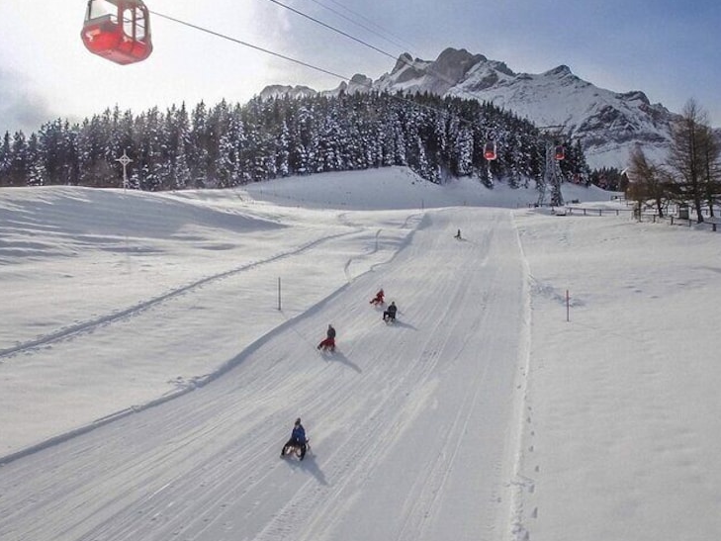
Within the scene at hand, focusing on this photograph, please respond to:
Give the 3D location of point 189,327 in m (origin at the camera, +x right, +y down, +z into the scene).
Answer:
(-6.67, 2.24, 20.09)

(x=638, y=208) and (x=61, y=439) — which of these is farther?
(x=638, y=208)

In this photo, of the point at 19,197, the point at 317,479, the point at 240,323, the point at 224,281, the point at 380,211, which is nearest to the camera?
the point at 317,479

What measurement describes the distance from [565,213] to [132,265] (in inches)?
1987

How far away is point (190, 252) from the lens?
36307 millimetres

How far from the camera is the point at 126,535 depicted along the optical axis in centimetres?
807

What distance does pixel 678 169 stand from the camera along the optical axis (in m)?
44.3

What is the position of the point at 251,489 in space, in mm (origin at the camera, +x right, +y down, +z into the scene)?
(-2034, 4083, 9614)

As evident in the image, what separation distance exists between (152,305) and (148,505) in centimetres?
1469

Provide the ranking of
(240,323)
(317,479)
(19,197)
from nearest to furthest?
(317,479) → (240,323) → (19,197)

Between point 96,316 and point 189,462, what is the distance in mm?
11401

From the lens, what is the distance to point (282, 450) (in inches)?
435

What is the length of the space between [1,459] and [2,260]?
21.3 metres

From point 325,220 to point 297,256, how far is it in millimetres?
20344

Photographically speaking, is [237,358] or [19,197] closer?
[237,358]

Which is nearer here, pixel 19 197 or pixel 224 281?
pixel 224 281

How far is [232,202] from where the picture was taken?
6553 centimetres

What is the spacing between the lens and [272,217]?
54.9 m

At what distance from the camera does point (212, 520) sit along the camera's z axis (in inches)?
336

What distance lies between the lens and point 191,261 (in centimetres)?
3334

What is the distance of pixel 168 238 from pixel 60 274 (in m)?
13.9

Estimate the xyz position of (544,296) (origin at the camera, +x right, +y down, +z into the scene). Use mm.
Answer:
(9467, 1328, 26582)

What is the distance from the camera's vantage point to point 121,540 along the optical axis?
793 centimetres
